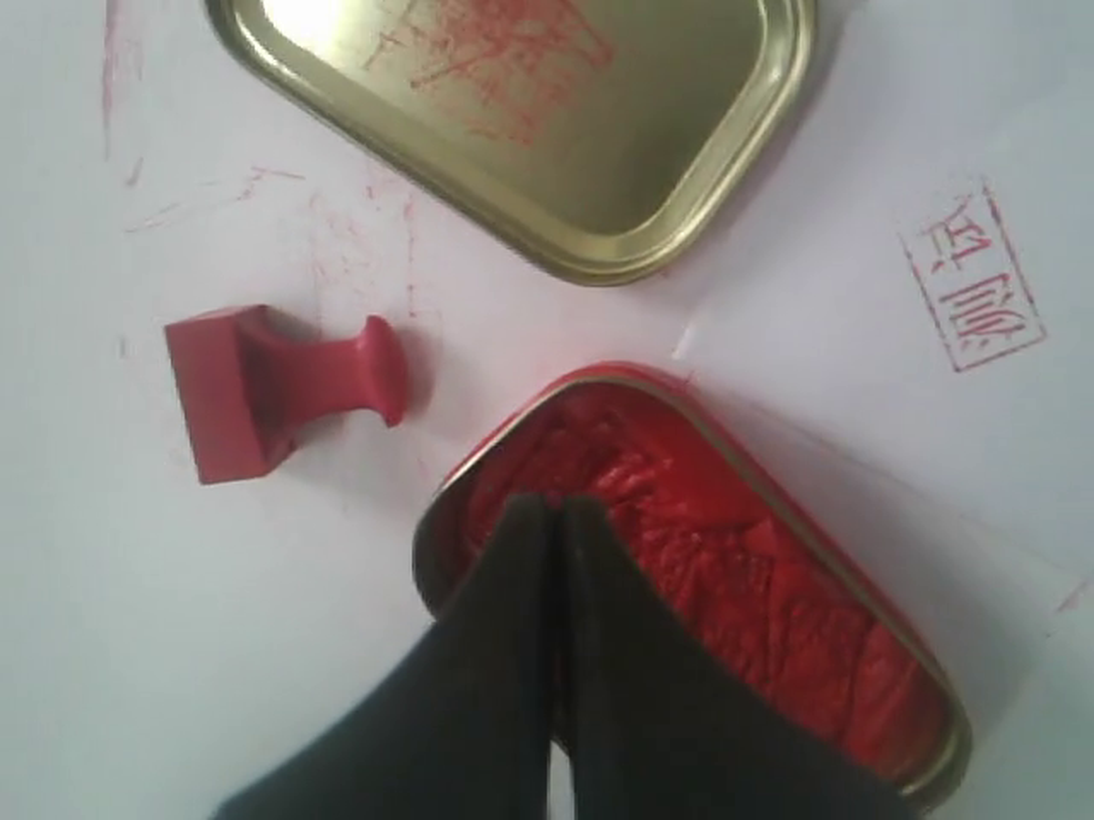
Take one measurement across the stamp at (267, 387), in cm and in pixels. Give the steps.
Actual size: about 5.4 cm
Opposite edges: (181, 408), (406, 355)
Apparent size = sqrt((406 - 181)^2 + (408 - 355)^2) = 231 px
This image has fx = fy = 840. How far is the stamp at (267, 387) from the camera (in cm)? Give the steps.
Distance from the camera = focal length * actual size / apparent size = 840 * 5.4 / 231 = 19.6 cm
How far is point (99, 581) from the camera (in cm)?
24.9
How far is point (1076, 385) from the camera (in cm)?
18.5
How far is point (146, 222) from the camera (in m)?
0.222
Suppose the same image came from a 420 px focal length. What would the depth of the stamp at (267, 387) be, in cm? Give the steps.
Distance from the camera = focal length * actual size / apparent size = 420 * 5.4 / 231 = 9.8 cm
